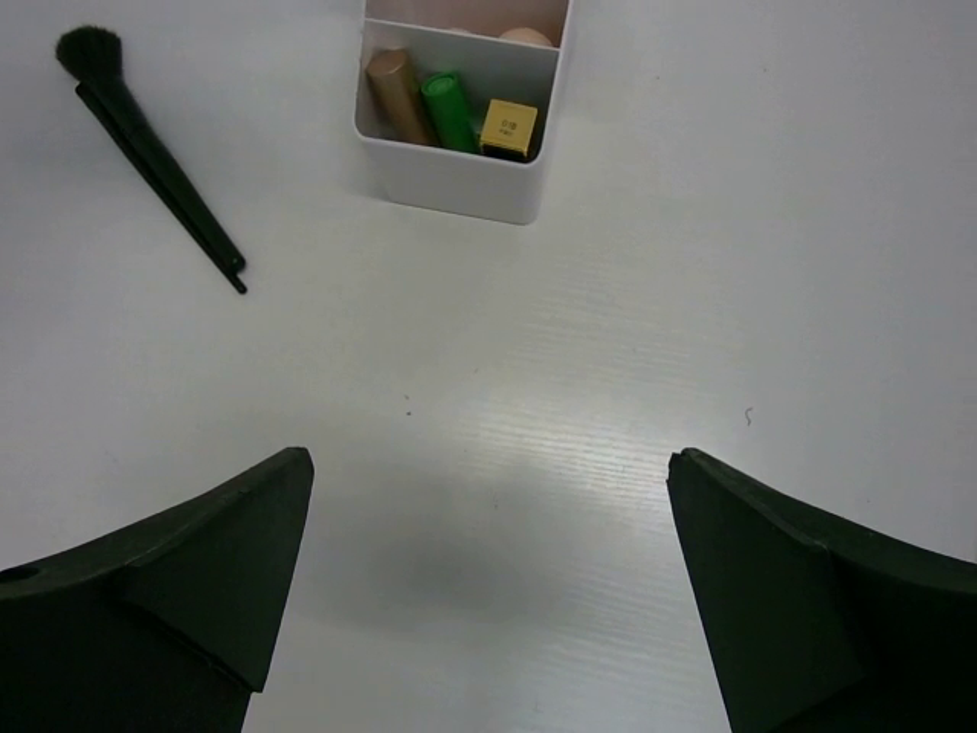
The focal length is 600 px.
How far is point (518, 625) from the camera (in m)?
0.313
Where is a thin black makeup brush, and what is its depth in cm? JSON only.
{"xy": [89, 52], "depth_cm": 37.0}
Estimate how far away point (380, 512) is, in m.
0.325
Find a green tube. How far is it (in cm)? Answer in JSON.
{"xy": [443, 92], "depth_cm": 29.1}
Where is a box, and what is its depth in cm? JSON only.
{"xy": [438, 179], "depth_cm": 31.1}
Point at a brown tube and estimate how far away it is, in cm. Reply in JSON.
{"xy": [391, 75], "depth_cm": 28.1}
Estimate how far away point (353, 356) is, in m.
0.340
